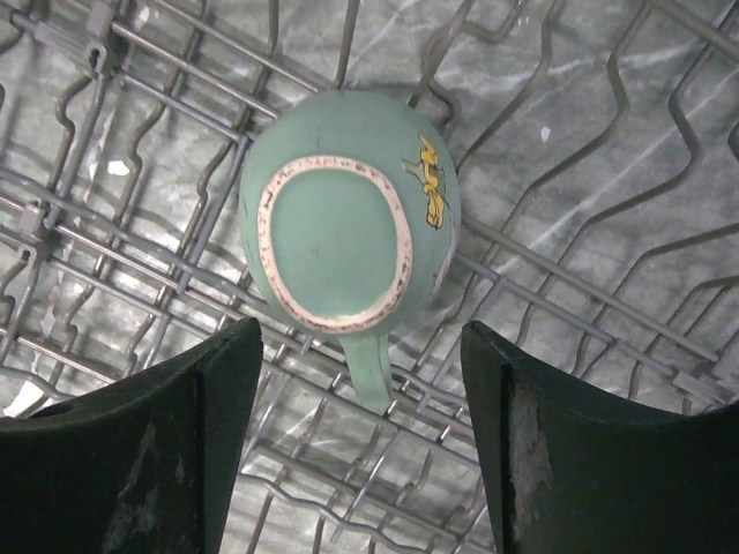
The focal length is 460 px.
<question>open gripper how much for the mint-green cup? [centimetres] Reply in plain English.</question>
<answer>That'd be about 7.1 cm.</answer>
